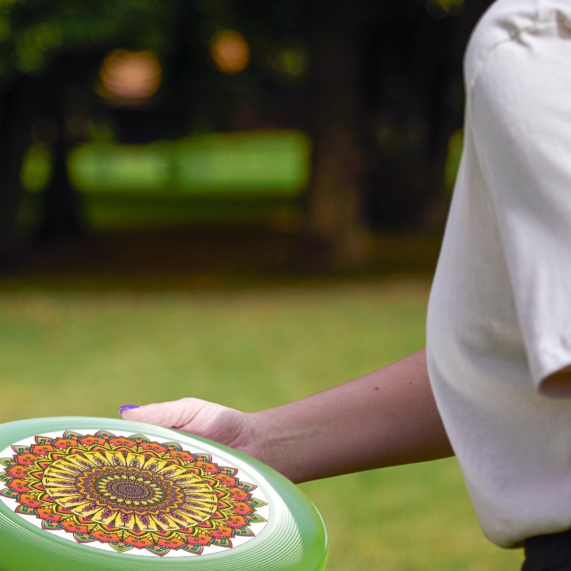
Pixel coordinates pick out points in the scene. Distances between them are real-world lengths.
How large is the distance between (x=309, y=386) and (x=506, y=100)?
9.56m

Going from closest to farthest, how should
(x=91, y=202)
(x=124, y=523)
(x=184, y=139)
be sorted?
(x=124, y=523), (x=184, y=139), (x=91, y=202)

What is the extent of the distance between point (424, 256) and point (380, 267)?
100 inches

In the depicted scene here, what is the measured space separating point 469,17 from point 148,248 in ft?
26.8

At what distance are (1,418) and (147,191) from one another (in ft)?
128

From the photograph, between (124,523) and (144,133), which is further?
(144,133)

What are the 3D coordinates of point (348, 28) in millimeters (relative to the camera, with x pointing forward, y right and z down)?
(18653, 940, -3874)

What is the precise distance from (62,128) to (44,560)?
25468mm

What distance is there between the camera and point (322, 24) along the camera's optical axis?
18438 mm

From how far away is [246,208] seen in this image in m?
37.6

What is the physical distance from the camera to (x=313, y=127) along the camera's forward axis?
18978 millimetres

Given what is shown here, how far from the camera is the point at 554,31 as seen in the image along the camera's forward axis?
3.53 feet

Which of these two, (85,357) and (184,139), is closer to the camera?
(85,357)

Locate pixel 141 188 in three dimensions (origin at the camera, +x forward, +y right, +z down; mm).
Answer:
(51077, -6017, -4024)

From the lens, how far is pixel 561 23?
1075 mm

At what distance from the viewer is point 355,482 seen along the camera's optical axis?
754 cm

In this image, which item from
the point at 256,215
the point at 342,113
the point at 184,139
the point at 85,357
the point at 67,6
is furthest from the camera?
the point at 256,215

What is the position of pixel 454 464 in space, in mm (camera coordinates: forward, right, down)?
(8329, 1145, 1219)

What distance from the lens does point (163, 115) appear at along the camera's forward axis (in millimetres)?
24541

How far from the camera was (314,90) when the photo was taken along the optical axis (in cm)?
1895

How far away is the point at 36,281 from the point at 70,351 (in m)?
7.00

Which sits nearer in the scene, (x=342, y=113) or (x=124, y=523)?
(x=124, y=523)

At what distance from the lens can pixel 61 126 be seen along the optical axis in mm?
26066
